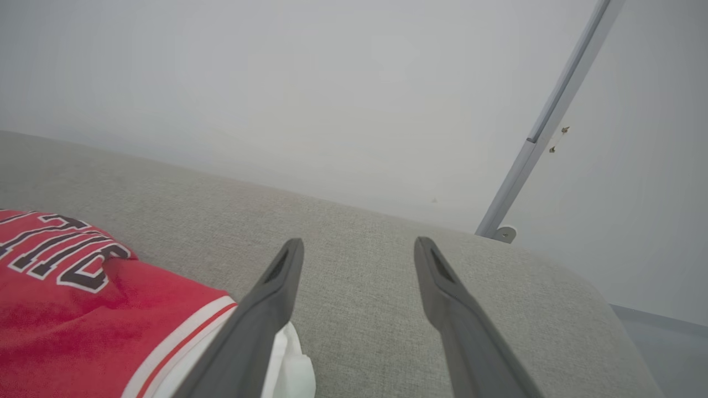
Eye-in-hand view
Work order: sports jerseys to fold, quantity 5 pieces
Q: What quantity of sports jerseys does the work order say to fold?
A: The work order says to fold 5 pieces.
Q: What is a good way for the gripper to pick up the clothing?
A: Pinch a raised fold of the fabric gently and lift slowly so that it doesn't snag or stretch.
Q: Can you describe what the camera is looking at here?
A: A red garment with black lettering edged in white lies on a grey, fabric-like surface, partly cut off by the edge of the view. Behind the surface is a plain pale wall with a slanted metal bar against it. Two dark gripper fingers reach in from the bottom.
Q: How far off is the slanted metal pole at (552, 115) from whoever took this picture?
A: About 46.5 centimeters.
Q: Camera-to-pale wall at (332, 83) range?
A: Roughly 45.2 centimeters.
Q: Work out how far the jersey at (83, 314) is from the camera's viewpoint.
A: 16.4 centimeters.
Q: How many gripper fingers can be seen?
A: Two gripper fingers can be seen.
